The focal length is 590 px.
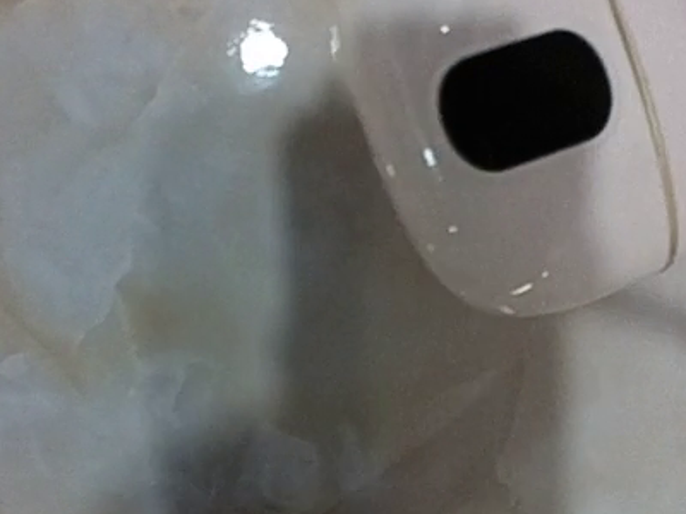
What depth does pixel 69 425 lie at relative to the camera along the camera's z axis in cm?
8.9

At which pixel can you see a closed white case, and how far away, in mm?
(522, 95), 57 mm

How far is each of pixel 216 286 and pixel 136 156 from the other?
0.89 inches

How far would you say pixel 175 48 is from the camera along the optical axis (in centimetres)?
7.8

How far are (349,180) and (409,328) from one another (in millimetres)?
24

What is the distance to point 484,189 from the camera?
60 millimetres

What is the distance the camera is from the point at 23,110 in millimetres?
78

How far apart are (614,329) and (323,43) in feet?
0.206

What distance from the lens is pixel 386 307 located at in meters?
0.086

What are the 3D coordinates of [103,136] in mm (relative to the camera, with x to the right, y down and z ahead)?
(-35, -18, 80)

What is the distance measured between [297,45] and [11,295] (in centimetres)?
6.0

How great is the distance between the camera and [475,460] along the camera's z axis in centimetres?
9.1

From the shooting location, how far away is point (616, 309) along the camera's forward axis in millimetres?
87

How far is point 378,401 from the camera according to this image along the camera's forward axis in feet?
0.291

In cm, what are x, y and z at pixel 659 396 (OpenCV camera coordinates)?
(5.5, 2.3, 9.0)
